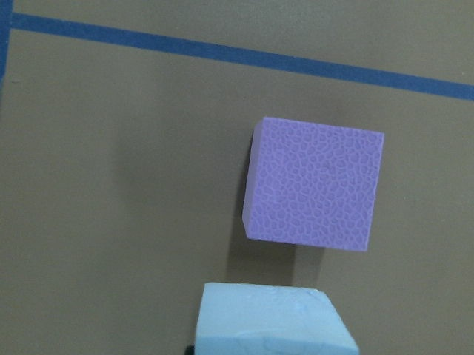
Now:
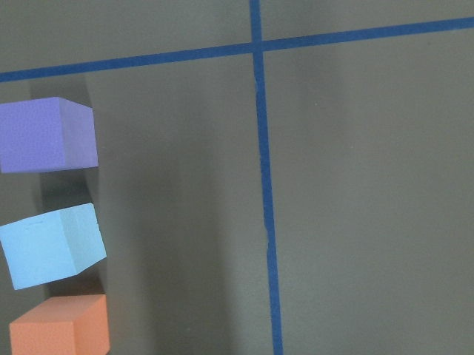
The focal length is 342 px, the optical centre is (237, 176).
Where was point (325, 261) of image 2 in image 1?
out of view
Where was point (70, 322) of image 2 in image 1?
out of view
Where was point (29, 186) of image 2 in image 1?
[211, 232]
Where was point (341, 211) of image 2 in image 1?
out of view
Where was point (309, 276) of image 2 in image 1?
out of view
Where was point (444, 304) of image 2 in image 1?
out of view
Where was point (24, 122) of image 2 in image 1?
[314, 161]
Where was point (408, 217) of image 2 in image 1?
out of view
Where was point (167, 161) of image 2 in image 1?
[431, 243]
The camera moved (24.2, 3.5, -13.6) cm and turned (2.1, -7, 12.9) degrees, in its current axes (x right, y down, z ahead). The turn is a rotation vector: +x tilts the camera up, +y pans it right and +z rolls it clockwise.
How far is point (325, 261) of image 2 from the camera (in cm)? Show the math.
Match in image 1: out of view, so can't triangulate
Estimated depth ≈ 34.4 cm
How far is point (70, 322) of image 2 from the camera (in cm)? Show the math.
Match in image 1: out of view, so can't triangulate
Estimated depth ≈ 30.0 cm
